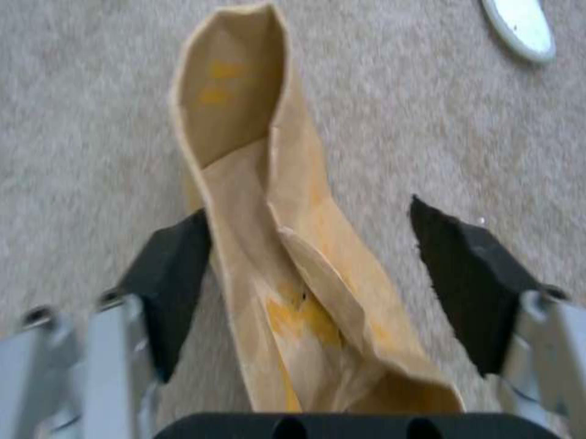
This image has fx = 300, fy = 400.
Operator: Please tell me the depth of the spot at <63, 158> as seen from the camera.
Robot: ~166 millimeters
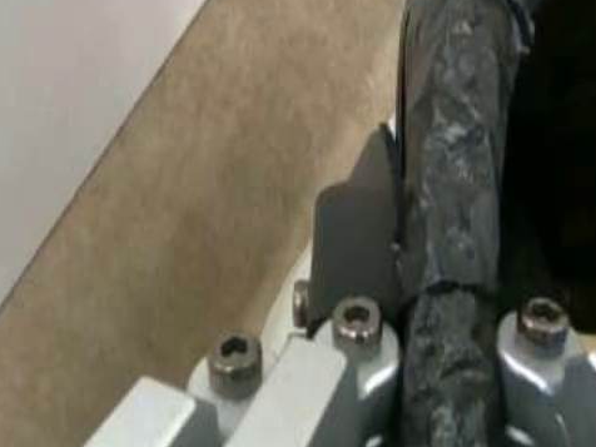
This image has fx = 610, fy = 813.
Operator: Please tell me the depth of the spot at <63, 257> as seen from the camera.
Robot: ~450 millimeters
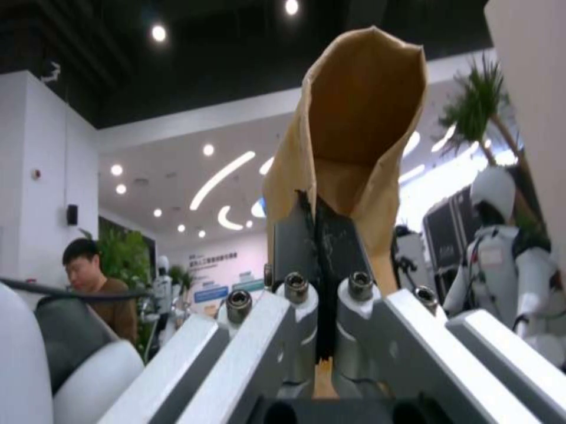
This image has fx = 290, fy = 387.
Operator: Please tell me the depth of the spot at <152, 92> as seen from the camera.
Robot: ~3775 millimeters
